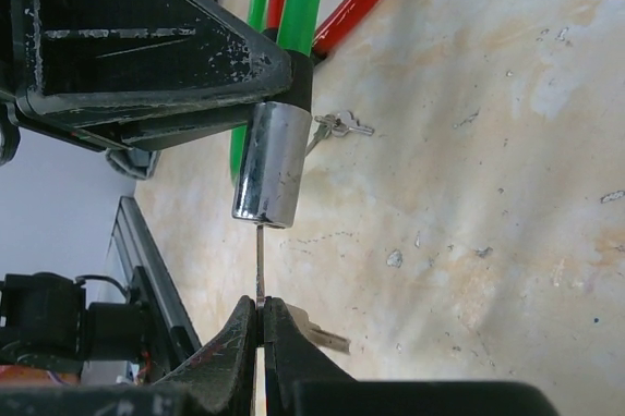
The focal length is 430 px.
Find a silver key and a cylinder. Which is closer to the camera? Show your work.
Silver key: at (348, 123), depth ≈ 23.0 cm
Cylinder: at (268, 183), depth ≈ 13.9 cm
Comparison: 13.9 < 23.0
Answer: cylinder
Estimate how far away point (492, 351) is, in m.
0.150
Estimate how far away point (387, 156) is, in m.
0.204
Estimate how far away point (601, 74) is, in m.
0.130
